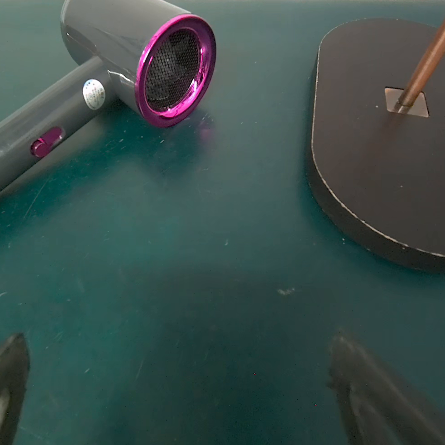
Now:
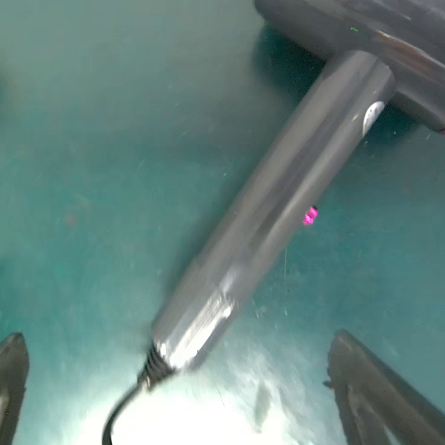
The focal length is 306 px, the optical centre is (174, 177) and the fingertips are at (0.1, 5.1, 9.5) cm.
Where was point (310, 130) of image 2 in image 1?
[54, 91]
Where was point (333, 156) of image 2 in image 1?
[64, 112]
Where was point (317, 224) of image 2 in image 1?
[67, 184]
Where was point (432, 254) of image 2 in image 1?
[139, 214]
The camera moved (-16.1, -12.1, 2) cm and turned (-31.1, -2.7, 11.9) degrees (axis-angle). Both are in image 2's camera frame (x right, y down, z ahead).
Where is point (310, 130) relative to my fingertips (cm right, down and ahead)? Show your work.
Same point in image 1: (54, 91)
Lens distortion: small
With the camera's turn undone = (54, 91) rotated by (31.1, 2.7, -11.9) degrees = (-10, -100)
Disparity in x = -10 - 310 = -320 px
Pixels from centre = -10 - 174 = -184 px
Depth = (focal length · move right - pixels from centre · move ahead) / disparity = (306 · (-16.1) - (-184) · 2) / (-320) = (-4926.6 - (-368)) / (-320) = -4558.6 / (-320) = 14.2 cm
Right of the camera ≈ 6.3 cm
Down from the camera ≈ -2.0 cm
From the fingertips = (right, down, depth) - fingertips = (6.3, -2.0, 14.2) - (0.1, 5.1, 9.5) = (6.2, -7.1, 4.7) cm
Between the fingers? no
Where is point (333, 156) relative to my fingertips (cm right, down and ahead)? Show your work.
Same point in image 1: (64, 112)
Lens distortion: small
With the camera's turn undone = (64, 112) rotated by (31.1, 2.7, -11.9) degrees = (15, -69)
Disparity in x = 15 - 333 = -318 px
Pixels from centre = 15 - 174 = -159 px
Depth = (focal length · move right - pixels from centre · move ahead) / disparity = (306 · (-16.1) - (-159) · 2) / (-318) = (-4926.6 - (-318)) / (-318) = -4608.6 / (-318) = 14.5 cm
Right of the camera = (x - centre x) · depth / focal length = (333 - 174) · 14.5 / 306 = 7.5 cm
Down from the camera = (y - centre y) · depth / focal length = (156 - 177) · 14.5 / 306 = -1.0 cm
From the fingertips = (right, down, depth) - fingertips = (7.5, -1.0, 14.5) - (0.1, 5.1, 9.5) = (7.4, -6.1, 5.0) cm
Between the fingers? no
